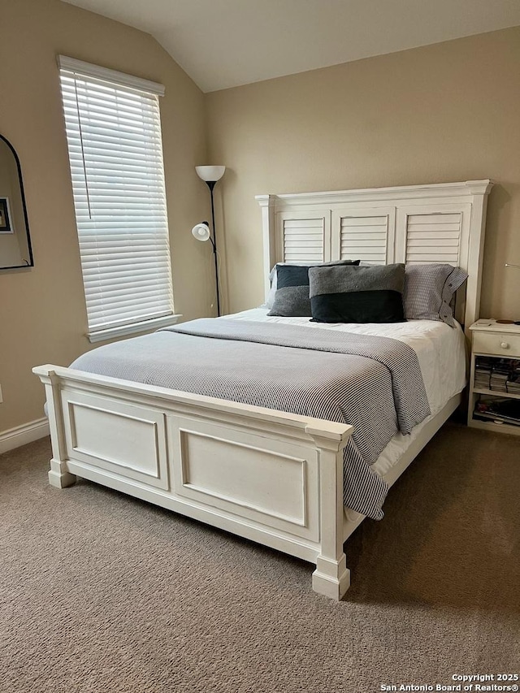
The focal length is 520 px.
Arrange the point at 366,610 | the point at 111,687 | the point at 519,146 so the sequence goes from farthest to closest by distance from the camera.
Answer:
1. the point at 519,146
2. the point at 366,610
3. the point at 111,687

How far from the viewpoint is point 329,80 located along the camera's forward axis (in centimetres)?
373

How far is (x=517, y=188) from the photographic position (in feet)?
10.4

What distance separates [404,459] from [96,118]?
293cm

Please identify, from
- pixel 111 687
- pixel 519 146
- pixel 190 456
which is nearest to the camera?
pixel 111 687

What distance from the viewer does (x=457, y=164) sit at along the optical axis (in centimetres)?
335

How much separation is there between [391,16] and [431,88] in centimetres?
49

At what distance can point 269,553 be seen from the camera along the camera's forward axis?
2121 millimetres

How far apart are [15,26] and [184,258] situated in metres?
1.90

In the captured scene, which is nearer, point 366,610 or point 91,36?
point 366,610

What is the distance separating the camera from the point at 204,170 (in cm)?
421

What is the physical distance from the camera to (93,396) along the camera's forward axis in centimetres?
250

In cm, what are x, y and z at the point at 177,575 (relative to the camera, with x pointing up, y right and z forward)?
(-88, -32, 200)

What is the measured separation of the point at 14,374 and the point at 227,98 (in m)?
2.72

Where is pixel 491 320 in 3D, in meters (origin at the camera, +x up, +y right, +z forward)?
(0.17, 1.48, 3.36)

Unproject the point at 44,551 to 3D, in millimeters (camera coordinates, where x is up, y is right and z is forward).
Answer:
(-855, -901, 2186)

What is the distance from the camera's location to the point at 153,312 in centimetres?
413

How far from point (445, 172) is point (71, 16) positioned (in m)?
2.57

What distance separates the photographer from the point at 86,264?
357 centimetres

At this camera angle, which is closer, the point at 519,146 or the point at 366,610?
the point at 366,610

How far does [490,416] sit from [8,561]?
2761 millimetres

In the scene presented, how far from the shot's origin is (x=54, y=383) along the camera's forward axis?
2.61m
